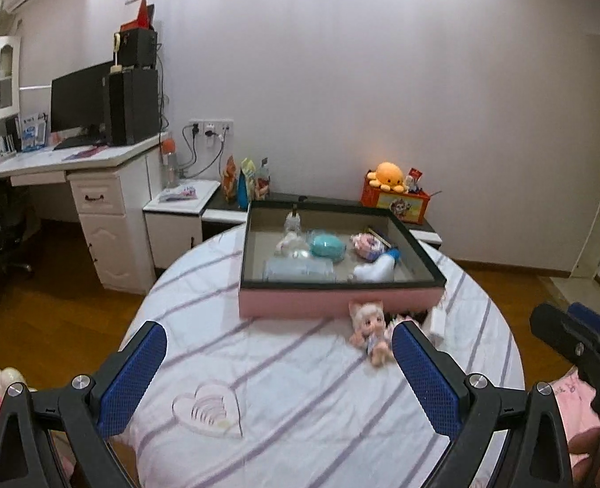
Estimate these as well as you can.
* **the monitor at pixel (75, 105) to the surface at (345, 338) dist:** 174.1 cm
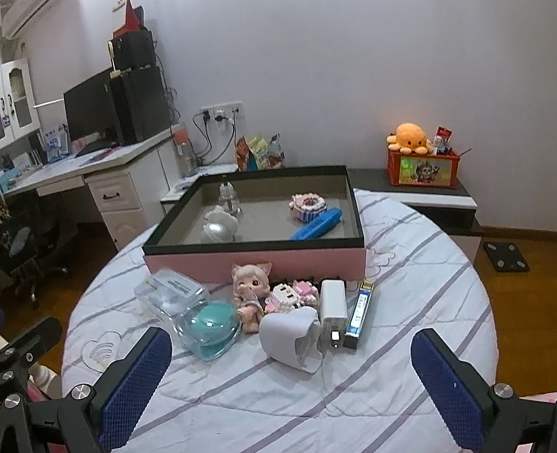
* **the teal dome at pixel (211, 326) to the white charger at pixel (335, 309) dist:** 12.2 cm
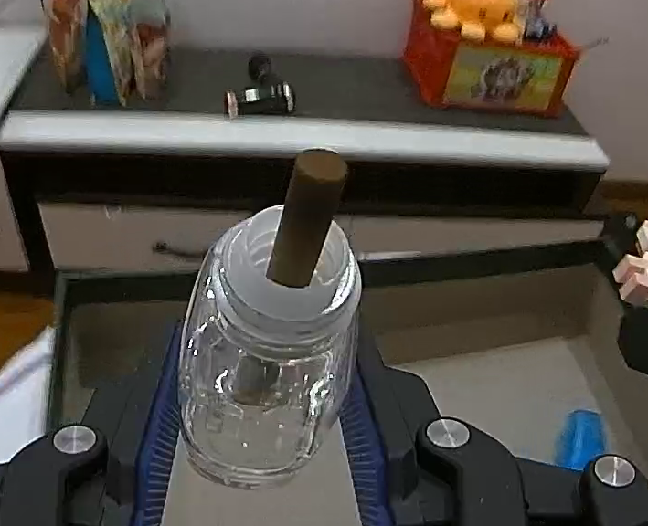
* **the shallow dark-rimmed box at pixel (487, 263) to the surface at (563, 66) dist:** 96.9 cm
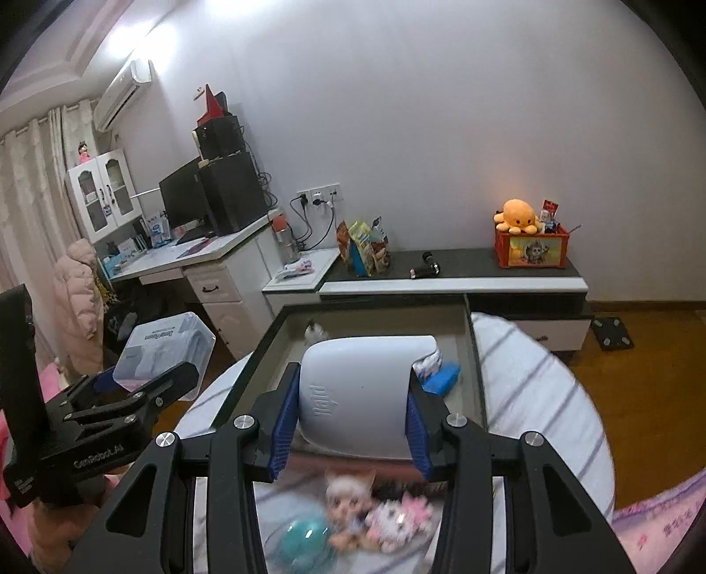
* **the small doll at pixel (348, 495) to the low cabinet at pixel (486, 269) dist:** 108.3 cm
